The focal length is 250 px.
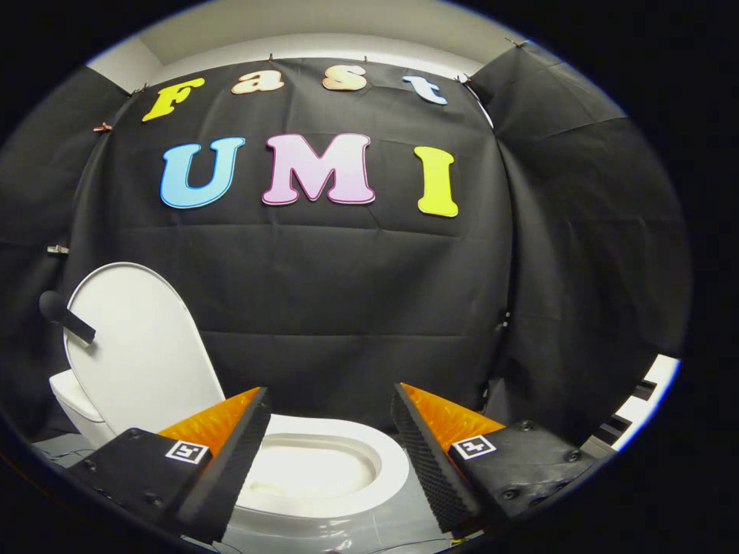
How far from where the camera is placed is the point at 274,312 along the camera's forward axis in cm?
72.2

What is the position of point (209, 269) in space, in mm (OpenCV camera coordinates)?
(-492, -31, 671)

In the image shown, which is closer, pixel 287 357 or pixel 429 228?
pixel 287 357

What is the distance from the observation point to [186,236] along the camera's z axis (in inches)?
25.50

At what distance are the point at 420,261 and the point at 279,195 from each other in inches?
20.39

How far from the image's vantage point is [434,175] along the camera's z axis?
2.742ft

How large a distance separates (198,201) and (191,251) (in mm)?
200

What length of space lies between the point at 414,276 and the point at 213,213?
2.293 ft

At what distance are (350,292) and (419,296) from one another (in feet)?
0.769

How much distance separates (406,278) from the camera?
81.9 cm

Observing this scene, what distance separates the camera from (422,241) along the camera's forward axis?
32.73 inches

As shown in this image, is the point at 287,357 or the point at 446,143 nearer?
the point at 287,357

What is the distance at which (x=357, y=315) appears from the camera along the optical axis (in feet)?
2.569

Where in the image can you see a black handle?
(68, 319)

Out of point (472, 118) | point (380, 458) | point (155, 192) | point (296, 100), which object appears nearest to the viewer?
point (380, 458)

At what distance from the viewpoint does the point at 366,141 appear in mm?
781

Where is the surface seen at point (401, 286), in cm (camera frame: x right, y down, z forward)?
(10.5, 3.5, 81.6)

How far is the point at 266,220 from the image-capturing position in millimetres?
718
